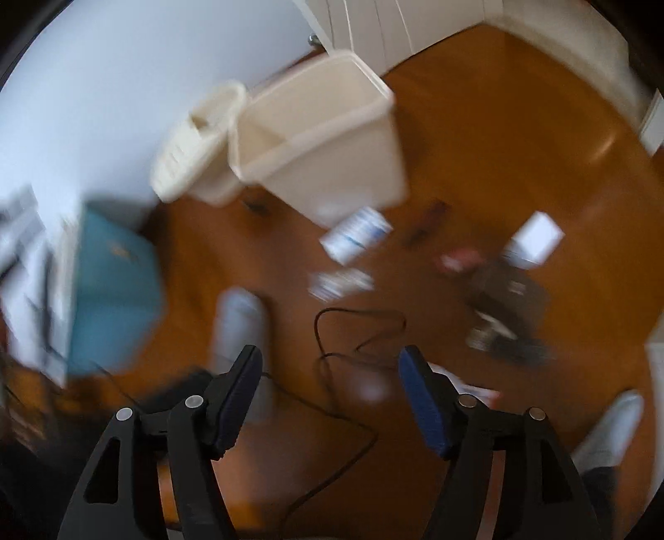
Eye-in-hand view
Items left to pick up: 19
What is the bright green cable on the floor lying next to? The cable on the floor is black, not bright green, and it lies near the gripper's fingers.
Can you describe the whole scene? A gripper with two dark fingers is held over a shiny brown floor scattered with small items and a looping black cable. Cream containers stand near the top, and a light blue container is at the left. Part of someone's foot shows at the lower right.
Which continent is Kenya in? Kenya is in Africa.
How much distance separates the camera from the blue box @ column 112, row 287 in centimeters? approximately 58.3 centimeters
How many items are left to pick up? 19 items
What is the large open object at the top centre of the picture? It is an open cream-coloured bin.
